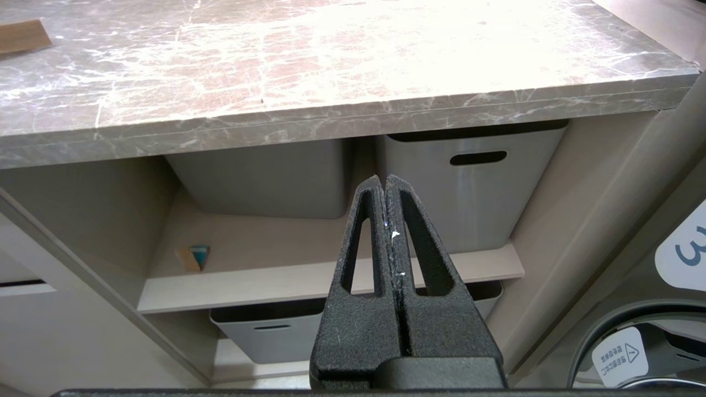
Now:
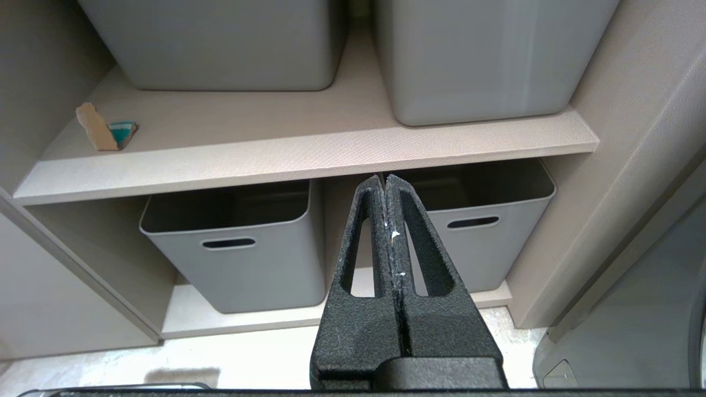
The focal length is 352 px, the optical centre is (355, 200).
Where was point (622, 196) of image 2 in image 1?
[542, 306]
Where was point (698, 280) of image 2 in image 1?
[570, 378]
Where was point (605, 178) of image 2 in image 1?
[531, 294]
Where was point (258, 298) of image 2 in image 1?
[286, 354]
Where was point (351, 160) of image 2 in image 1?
[360, 284]
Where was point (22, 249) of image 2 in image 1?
[137, 340]
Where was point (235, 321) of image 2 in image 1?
[268, 369]
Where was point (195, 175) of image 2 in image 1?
[256, 294]
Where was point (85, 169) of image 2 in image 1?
[180, 286]
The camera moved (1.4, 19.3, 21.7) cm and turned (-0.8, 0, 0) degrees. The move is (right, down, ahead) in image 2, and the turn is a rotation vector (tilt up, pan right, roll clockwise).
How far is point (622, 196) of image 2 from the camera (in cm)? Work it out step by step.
Match in image 1: (542, 306)
Lens distortion: small
With the camera's turn undone = (542, 306) rotated by (0.8, 0, 0) degrees = (541, 301)
Disparity in y = 301 - 196 = 105 px
Pixels from centre = 301 - 200 = 101 px
Depth = (focal length × move down - pixels from centre × move ahead) / disparity = (352 × 19.3 - 101 × 21.7) / 105 = (6793.6 - 2191.7) / 105 = 4601.9 / 105 = 43.8 cm
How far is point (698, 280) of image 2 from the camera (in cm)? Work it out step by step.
Match in image 1: (570, 378)
Lens distortion: too large to triangulate
Depth ≈ 32.0 cm
